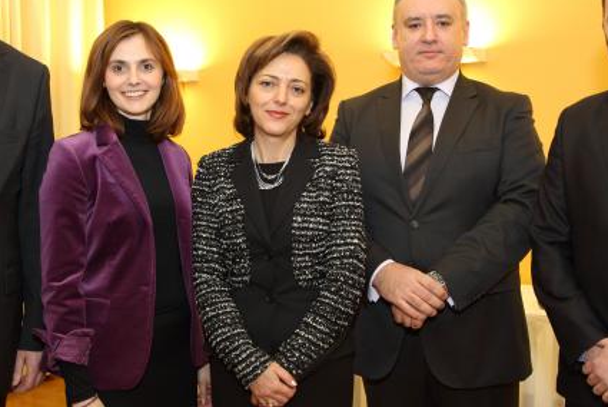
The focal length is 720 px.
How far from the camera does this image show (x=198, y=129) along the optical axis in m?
5.68

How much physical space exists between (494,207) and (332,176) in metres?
0.54

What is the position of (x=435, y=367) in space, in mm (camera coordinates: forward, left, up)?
(2106, -373, -466)

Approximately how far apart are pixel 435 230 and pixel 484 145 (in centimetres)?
30

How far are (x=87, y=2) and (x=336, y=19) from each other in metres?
2.22

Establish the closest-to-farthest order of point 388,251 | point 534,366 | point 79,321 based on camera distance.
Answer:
point 79,321 < point 388,251 < point 534,366

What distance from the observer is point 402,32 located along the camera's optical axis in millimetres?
2305

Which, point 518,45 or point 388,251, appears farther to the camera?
point 518,45

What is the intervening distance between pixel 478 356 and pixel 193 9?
13.9 feet

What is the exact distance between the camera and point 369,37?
481 centimetres

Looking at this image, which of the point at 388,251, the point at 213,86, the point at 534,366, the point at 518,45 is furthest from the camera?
the point at 213,86

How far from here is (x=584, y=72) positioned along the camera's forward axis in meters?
4.11

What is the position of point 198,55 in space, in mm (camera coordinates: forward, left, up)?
(5633, 837, 1171)

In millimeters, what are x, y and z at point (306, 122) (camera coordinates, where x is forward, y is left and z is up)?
(2096, -7, 235)

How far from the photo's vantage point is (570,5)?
13.5 ft

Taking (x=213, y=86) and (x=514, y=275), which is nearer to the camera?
(x=514, y=275)

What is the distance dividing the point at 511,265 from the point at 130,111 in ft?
3.88

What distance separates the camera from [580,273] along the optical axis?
6.72 feet

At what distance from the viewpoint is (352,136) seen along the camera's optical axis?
7.73 ft

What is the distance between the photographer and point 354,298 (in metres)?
1.90

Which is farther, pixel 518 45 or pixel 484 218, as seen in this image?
pixel 518 45

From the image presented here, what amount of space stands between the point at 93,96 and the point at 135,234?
42cm

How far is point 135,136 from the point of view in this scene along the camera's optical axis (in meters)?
2.05
